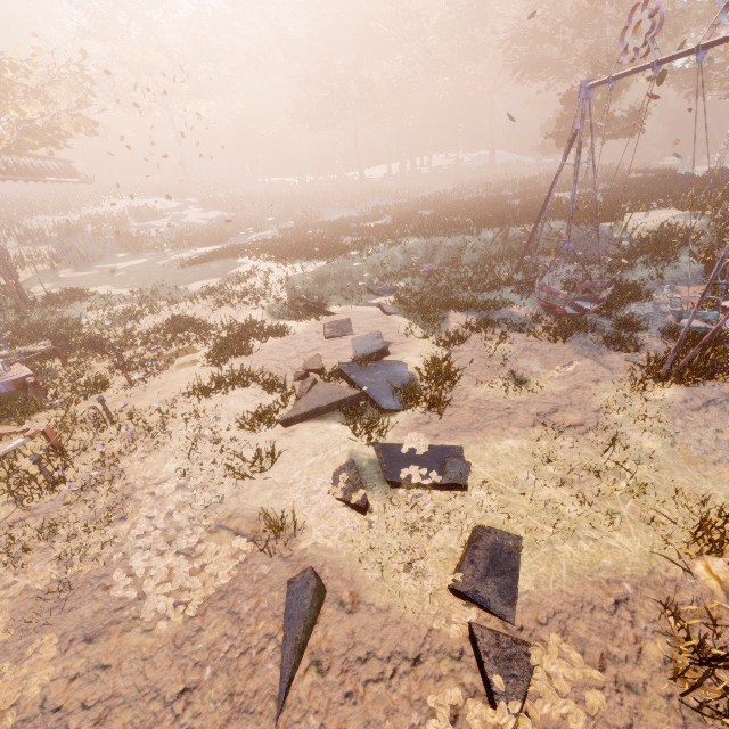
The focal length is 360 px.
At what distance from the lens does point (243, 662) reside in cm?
418

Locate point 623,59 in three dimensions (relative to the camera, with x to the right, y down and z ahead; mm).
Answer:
(6437, -7569, 9055)

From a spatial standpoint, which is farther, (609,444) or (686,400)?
(686,400)

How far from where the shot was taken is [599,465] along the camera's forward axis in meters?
6.03

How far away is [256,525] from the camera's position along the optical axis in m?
5.86

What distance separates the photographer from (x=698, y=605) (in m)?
4.09

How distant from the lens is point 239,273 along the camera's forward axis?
1916 cm

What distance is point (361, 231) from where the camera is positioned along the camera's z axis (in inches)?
992

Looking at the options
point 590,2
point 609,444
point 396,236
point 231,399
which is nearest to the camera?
point 609,444

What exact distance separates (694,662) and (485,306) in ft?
34.1

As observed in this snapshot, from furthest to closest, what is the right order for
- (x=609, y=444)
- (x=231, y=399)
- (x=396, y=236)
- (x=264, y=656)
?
(x=396, y=236) > (x=231, y=399) > (x=609, y=444) > (x=264, y=656)

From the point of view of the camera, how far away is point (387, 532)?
5.44 metres

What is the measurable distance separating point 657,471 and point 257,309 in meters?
13.4

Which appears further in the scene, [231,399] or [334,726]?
[231,399]

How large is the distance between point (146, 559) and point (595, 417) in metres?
8.06

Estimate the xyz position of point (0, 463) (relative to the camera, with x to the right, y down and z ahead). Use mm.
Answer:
(-7777, 2105, 7789)

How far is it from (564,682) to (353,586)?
96.1 inches

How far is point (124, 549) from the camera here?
540 centimetres

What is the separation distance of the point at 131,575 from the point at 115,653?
0.96 meters

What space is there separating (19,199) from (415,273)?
179 feet

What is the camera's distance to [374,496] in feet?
20.0

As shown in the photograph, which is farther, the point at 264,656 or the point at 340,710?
the point at 264,656

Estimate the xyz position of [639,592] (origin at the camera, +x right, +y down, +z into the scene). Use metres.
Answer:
(3.23, 2.68, 4.28)
